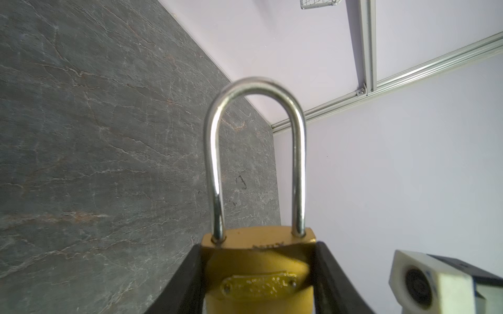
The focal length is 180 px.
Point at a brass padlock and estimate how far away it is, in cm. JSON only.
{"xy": [257, 261], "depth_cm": 7.5}
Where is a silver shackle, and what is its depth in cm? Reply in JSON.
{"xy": [252, 85], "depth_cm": 7.1}
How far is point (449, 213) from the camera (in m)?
0.458
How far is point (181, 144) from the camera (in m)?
0.330
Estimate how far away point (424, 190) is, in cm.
49.7
